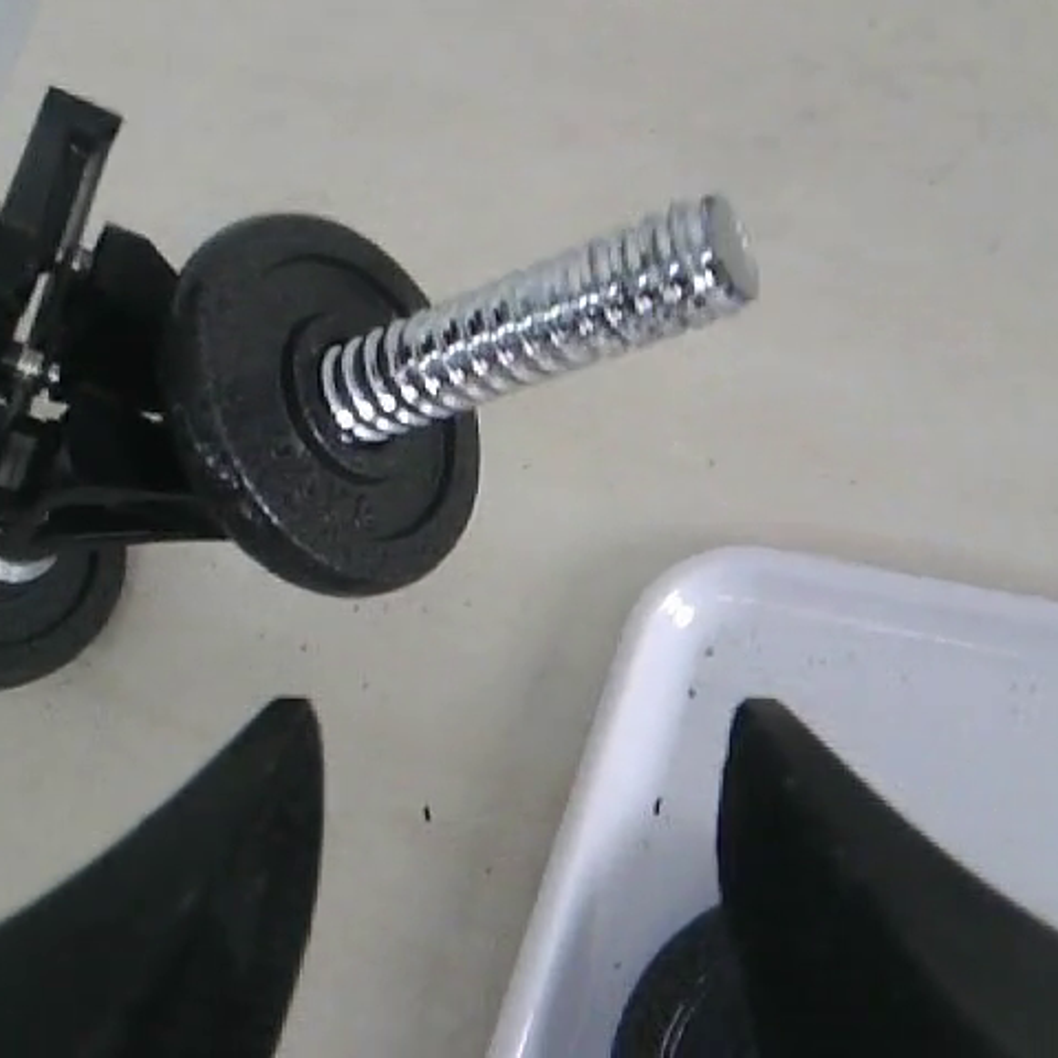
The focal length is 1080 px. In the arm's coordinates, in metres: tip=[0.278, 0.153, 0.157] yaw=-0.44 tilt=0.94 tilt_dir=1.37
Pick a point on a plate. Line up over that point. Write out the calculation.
Plate: pixel (675, 1001)
Where the gripper would land: (712, 963)
Gap right in the image ≈ -0.009 m
Gap up in the image ≈ -0.007 m
Image right, in the arm's axes = (cos(yaw), sin(yaw)) = (cos(-0.44), sin(-0.44)) = (0.905, -0.426)
Image up, in the arm's axes = (-sin(yaw), cos(yaw)) = (0.426, 0.905)
Move = gap right × image right + gap up × image up = -0.009 × (0.905, -0.426) + (-0.007) × (0.426, 0.905) = (-0.011, -0.003) m
New position = tip + move = (0.278, 0.153) + (-0.011, -0.003) = (0.267, 0.150) m
Length of the move = √((-0.011)² + (-0.003)²) = 0.011 m
Lined up before the move (within 0.02 m)? 0.011 < 0.02, so yes
